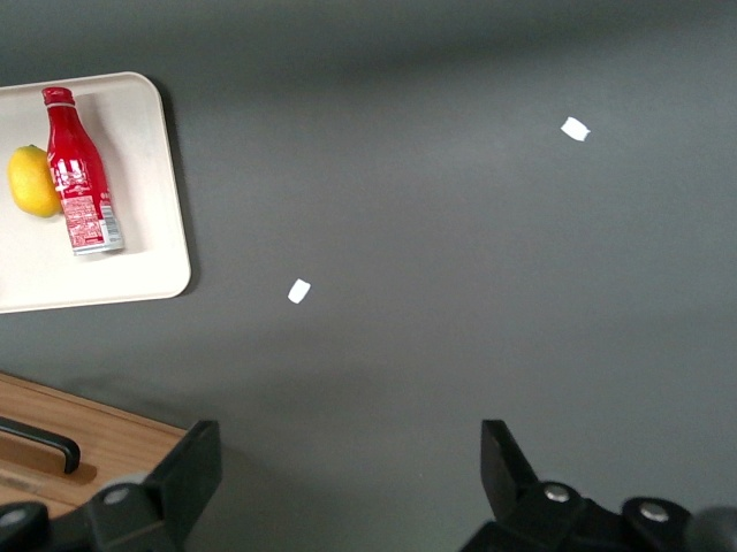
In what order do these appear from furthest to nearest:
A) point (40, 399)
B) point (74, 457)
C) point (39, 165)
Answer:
point (40, 399)
point (39, 165)
point (74, 457)

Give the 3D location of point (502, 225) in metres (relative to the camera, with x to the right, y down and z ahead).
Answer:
(0.154, -0.061, 0.532)

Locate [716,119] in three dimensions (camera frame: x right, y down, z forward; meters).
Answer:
(0.394, -0.181, 0.505)

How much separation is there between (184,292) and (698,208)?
633 millimetres

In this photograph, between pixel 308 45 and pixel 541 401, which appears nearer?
pixel 308 45

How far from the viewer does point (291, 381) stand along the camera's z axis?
571 millimetres

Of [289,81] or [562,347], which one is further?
[562,347]

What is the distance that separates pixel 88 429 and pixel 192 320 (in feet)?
0.585

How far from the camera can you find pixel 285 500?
0.600 meters

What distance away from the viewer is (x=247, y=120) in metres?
0.522

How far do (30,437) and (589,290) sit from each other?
648 millimetres

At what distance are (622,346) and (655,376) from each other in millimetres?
60

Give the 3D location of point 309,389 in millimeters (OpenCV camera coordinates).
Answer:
(-83, 146, 572)

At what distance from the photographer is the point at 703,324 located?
54.4 centimetres

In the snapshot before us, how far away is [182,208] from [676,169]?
0.591 m

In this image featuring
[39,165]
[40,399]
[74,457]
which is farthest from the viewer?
[40,399]

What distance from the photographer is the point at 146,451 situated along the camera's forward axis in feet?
1.742

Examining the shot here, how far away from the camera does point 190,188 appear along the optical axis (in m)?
0.537

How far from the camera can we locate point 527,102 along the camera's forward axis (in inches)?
20.01

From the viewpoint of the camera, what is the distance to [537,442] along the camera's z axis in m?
0.575

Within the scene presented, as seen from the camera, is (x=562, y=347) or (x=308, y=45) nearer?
(x=308, y=45)

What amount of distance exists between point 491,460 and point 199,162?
20.09 inches

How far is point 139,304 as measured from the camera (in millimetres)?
562
